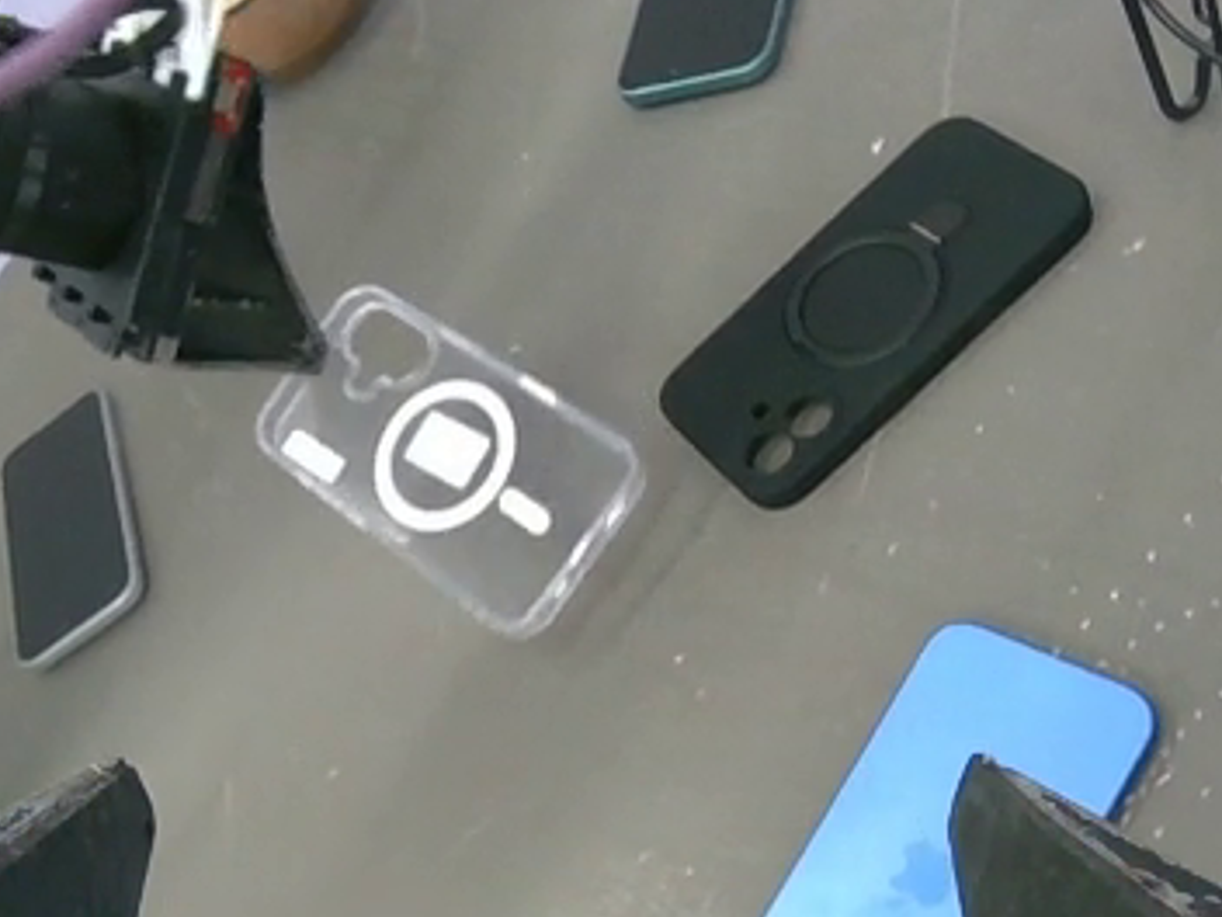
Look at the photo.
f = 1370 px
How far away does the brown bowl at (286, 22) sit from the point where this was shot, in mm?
679 mm
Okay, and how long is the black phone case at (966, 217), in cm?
14.9 cm
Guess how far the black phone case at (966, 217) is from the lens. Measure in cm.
45.9 cm
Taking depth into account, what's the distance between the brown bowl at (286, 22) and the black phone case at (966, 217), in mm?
390 mm
